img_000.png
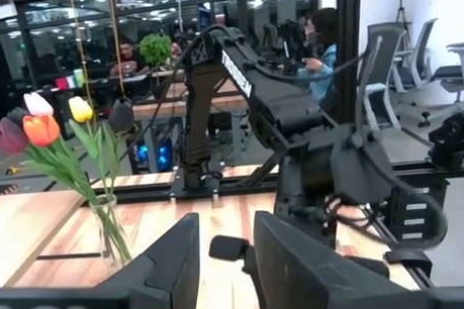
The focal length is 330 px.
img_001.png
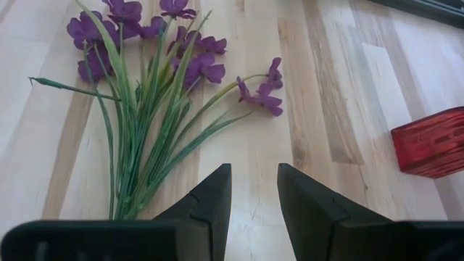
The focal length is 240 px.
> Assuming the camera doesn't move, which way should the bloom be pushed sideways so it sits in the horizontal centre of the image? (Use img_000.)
right
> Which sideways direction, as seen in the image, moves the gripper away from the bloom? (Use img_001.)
right
